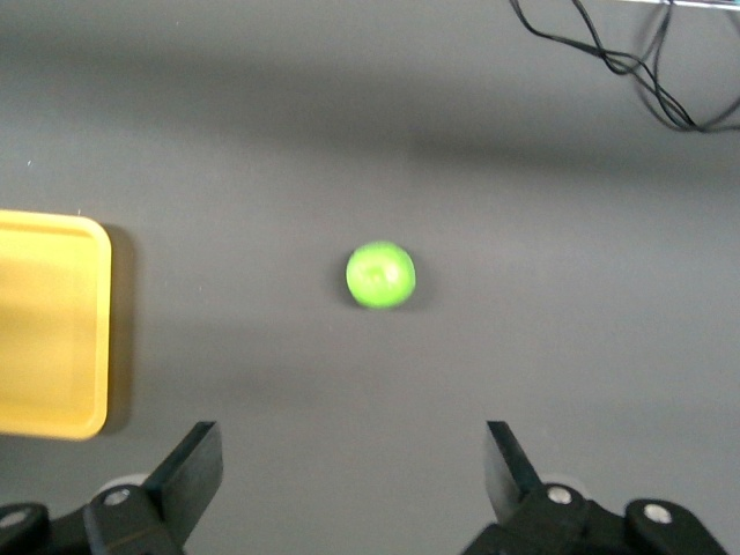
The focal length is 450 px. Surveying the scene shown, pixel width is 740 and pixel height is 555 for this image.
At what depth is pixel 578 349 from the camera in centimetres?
53.5

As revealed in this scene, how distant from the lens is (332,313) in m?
0.538

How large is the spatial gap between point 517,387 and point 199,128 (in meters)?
0.488

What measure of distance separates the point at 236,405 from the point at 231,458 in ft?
0.229

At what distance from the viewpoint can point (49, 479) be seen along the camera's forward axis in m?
0.566

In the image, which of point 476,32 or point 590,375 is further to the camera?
point 590,375

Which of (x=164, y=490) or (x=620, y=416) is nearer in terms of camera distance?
(x=164, y=490)

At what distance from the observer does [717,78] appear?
1.647 ft

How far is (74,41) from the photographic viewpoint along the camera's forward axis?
514 millimetres

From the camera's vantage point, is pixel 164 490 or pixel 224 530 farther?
pixel 224 530

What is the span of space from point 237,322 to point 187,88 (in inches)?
11.01

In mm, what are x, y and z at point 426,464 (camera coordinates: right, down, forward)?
(66, 229, 553)

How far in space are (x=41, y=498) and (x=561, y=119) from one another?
0.795m

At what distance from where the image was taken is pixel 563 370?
53.8cm

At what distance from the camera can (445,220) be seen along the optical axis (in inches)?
20.63

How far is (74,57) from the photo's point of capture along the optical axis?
1.694 feet

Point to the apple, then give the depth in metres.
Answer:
[379, 275], 0.463 metres

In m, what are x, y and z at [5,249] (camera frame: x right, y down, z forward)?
(-0.448, -0.037, 0.540)
